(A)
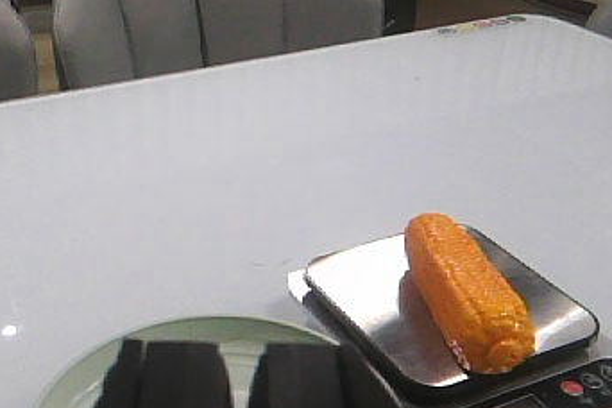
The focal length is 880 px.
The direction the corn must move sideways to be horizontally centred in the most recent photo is left.
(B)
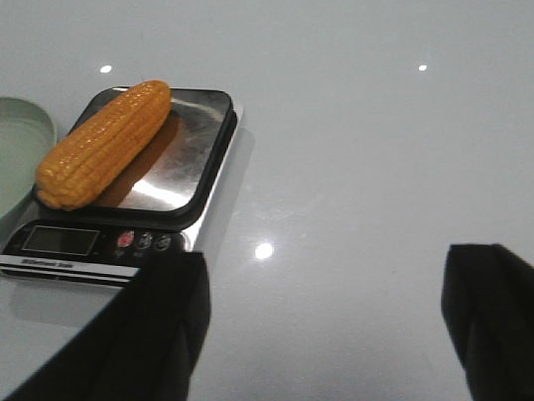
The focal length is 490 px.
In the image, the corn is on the left.
